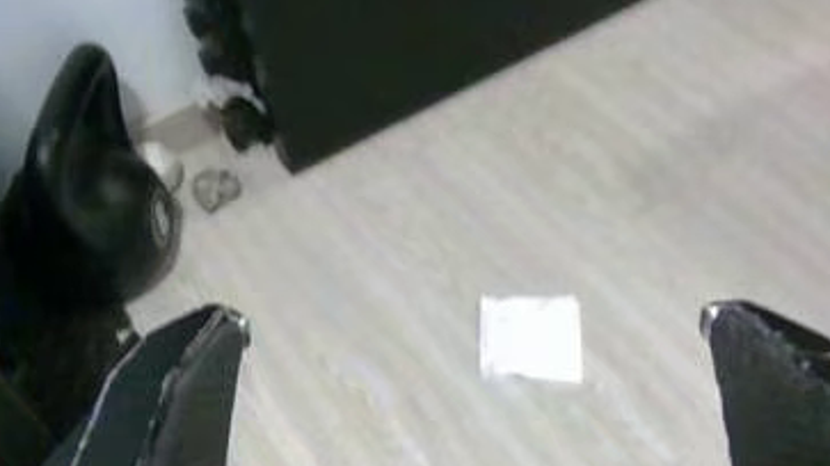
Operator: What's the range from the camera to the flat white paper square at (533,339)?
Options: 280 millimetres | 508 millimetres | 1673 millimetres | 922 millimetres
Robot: 922 millimetres
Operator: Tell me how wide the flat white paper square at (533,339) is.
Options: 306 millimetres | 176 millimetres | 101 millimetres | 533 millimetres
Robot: 101 millimetres
